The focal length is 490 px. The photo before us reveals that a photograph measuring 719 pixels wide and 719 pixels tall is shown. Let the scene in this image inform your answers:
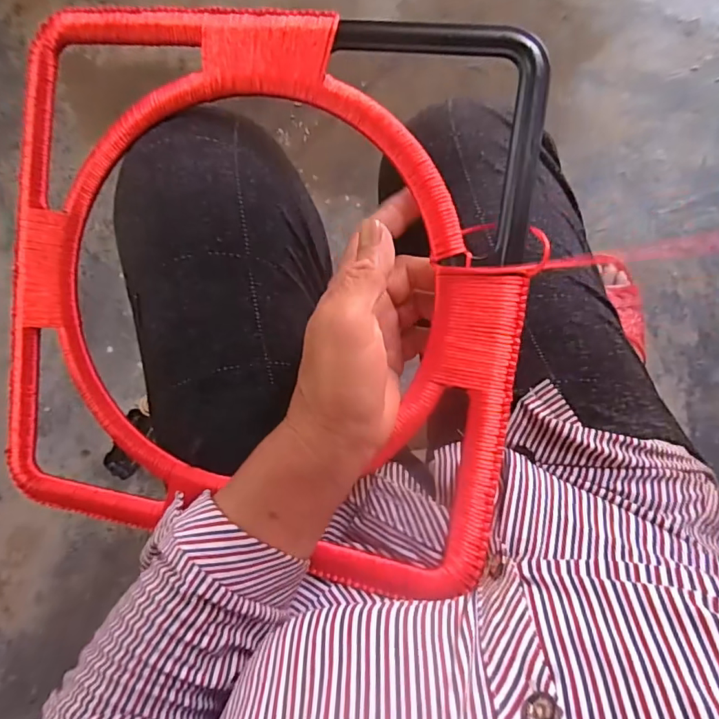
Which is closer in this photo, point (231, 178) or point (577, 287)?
point (231, 178)

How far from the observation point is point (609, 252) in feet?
2.265

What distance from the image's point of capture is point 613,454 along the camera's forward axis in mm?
310

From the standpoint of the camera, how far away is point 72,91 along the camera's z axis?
779mm

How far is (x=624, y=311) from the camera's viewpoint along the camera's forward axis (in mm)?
658

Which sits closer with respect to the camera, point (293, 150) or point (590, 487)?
point (590, 487)

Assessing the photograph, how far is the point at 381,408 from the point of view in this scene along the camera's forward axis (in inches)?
10.64

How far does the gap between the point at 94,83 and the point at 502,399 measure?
87.6 centimetres

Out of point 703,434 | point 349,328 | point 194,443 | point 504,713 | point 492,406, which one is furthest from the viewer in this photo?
point 703,434

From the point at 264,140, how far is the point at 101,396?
0.670ft

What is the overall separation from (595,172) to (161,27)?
0.612 metres

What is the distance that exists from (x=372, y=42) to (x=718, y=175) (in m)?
0.615

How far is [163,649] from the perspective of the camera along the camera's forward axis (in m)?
0.253

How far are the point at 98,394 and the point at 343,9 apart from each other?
28.53 inches

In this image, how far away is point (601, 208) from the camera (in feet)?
2.291

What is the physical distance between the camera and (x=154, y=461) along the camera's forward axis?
0.326 m

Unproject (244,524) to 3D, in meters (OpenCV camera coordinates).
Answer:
(-0.061, 0.087, 0.257)

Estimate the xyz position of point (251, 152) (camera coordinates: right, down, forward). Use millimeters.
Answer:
(-69, -131, 308)

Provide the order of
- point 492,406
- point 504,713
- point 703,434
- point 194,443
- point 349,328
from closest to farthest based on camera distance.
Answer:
point 504,713
point 349,328
point 492,406
point 194,443
point 703,434

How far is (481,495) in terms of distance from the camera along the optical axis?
282 millimetres

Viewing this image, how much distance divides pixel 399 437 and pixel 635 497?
14.5cm

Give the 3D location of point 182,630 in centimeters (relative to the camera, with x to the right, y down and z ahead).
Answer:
(-9.2, 14.0, 25.4)

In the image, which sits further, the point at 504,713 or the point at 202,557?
the point at 202,557
